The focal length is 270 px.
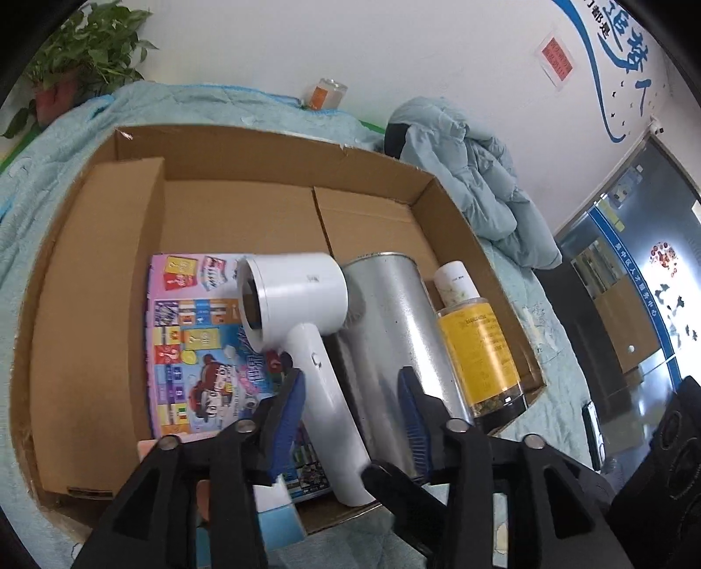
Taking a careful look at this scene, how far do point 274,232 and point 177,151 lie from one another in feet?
0.51

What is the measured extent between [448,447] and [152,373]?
16.2 centimetres

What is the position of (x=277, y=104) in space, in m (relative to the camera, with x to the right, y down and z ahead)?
(-0.184, -0.498, 0.521)

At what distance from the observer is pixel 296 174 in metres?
0.32

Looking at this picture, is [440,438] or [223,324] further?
[223,324]

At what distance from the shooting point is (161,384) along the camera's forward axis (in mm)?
128

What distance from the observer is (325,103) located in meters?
0.60

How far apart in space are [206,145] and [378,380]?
295mm

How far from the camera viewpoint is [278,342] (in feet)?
0.48

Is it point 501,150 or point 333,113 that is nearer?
point 501,150

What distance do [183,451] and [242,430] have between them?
0.02 m

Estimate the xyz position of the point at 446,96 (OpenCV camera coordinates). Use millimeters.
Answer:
(349, -750, 720)

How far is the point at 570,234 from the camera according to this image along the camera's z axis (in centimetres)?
182.0

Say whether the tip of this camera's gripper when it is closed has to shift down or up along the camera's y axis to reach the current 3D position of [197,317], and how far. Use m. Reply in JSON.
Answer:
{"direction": "up", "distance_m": 0.025}

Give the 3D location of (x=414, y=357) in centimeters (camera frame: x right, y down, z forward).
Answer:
(4.1, 3.4, 16.5)

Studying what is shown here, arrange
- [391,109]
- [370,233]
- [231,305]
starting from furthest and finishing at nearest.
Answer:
[391,109]
[370,233]
[231,305]

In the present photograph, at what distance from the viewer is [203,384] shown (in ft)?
0.47

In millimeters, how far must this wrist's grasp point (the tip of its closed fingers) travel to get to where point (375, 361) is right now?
40

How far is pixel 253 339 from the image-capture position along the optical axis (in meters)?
0.15

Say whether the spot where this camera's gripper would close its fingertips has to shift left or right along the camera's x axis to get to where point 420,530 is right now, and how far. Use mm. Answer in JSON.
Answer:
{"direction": "right", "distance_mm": 26}

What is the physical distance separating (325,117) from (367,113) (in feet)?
0.80

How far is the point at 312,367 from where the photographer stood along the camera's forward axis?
0.14 metres

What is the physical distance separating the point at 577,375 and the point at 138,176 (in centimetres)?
82.9

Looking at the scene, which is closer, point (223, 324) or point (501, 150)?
point (223, 324)

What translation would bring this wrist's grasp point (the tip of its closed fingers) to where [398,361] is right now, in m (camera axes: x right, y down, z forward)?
(0.030, 0.002, 0.034)

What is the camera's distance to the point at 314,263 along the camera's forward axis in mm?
162

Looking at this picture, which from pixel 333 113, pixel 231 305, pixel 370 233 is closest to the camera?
pixel 231 305
